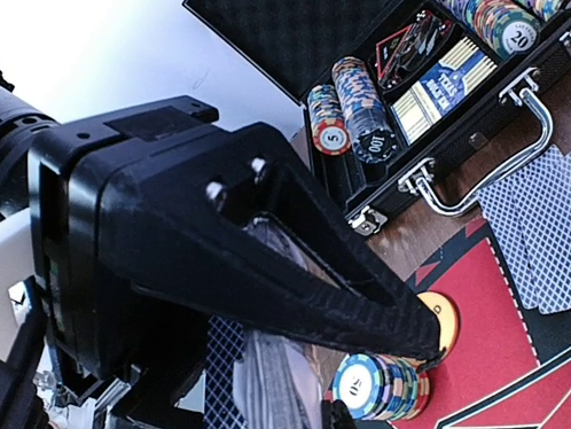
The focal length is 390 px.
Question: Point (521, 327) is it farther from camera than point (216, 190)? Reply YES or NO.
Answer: YES

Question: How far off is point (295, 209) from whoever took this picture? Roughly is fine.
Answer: 108 mm

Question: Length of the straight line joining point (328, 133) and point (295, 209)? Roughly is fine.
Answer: 280 mm

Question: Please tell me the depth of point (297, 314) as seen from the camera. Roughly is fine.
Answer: 76 mm

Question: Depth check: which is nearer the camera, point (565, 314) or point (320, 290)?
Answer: Point (320, 290)

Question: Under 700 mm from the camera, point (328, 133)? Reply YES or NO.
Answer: YES

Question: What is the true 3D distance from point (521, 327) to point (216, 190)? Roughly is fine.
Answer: 181 mm

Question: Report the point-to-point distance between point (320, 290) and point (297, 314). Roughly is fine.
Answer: 7 mm

